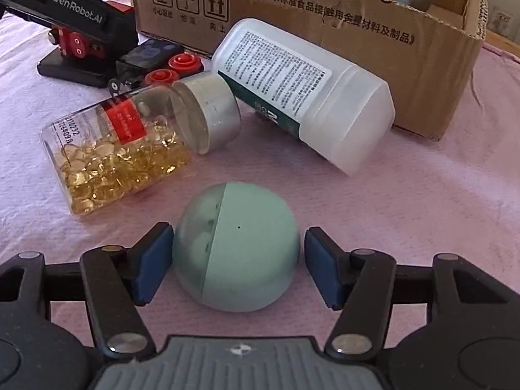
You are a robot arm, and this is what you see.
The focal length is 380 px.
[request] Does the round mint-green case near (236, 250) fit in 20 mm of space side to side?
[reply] no
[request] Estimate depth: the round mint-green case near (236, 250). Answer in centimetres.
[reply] approx. 11.8 cm
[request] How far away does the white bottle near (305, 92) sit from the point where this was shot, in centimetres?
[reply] approx. 16.2 cm
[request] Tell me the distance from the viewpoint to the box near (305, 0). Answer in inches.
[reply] approx. 8.0 in
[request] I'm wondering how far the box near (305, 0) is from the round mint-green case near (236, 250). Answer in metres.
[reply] approx. 0.149 m
